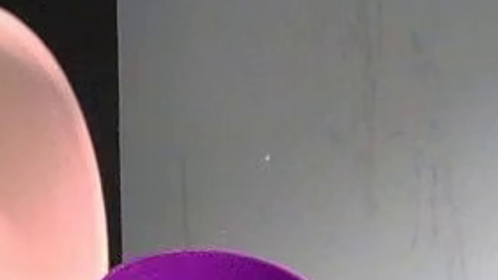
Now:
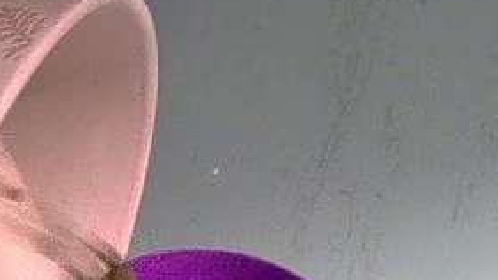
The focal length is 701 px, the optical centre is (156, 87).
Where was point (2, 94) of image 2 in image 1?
out of view
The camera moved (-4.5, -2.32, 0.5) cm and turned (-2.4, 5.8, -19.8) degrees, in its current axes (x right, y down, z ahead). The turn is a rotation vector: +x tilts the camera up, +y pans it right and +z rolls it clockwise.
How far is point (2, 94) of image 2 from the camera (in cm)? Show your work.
In image 1: out of view, so can't triangulate
Estimated depth ≈ 10.6 cm
